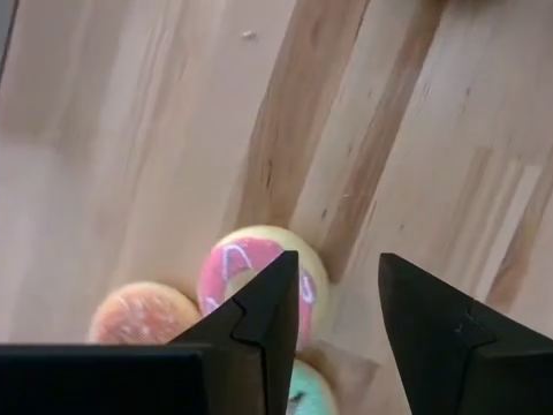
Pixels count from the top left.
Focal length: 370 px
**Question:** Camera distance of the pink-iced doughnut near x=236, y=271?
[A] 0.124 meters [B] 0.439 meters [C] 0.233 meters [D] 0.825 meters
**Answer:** C

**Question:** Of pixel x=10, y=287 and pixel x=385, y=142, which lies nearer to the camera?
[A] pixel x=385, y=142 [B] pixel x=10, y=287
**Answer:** A

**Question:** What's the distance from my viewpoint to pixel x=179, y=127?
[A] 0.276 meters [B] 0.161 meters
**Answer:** A

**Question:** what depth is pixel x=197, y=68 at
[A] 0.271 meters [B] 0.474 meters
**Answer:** A

